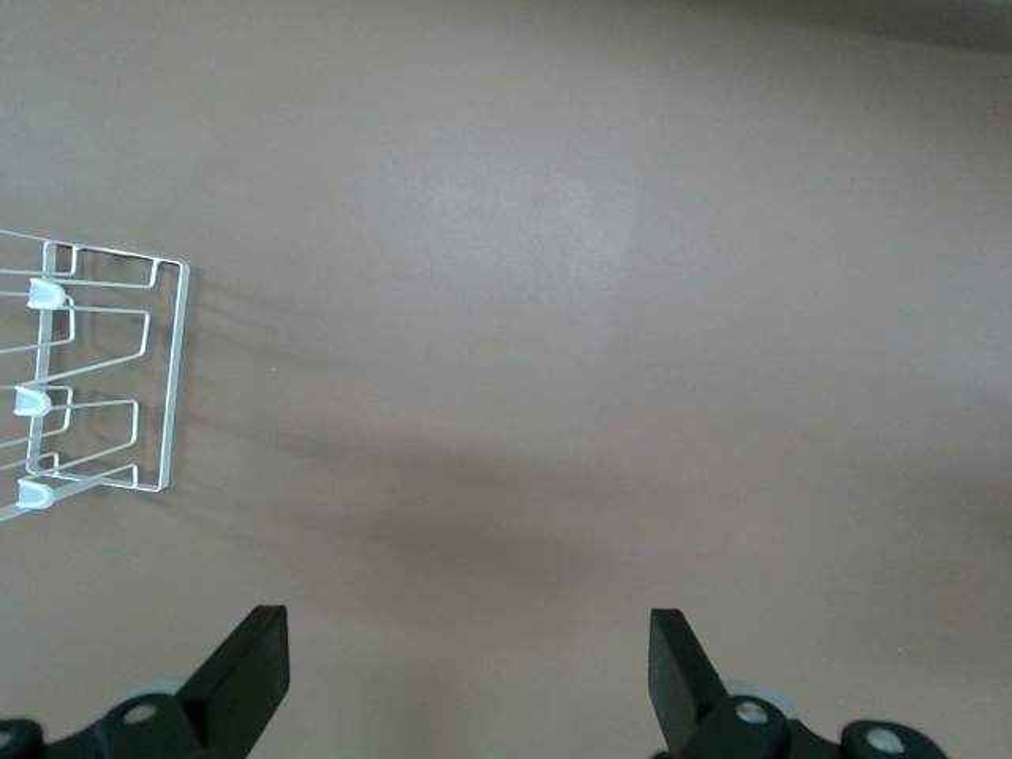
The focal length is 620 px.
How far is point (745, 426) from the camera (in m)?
0.597
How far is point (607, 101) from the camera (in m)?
0.565
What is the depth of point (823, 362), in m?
0.589
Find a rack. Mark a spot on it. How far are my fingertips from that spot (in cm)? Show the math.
Where the fingertips would meet: at (472, 618), depth ~ 16.4 cm
Rack: at (40, 410), depth ~ 44.5 cm
Ahead = object depth - fingertip depth = 44.5 - 16.4 = 28.1 cm
Right of the fingertips ~ -33.5 cm
Down from the fingertips ~ -4.5 cm
Distance = sqrt(ahead**2 + right**2 + down**2) = sqrt(28.1**2 + (-33.5)**2 + (-4.5)**2) = 44.0 cm
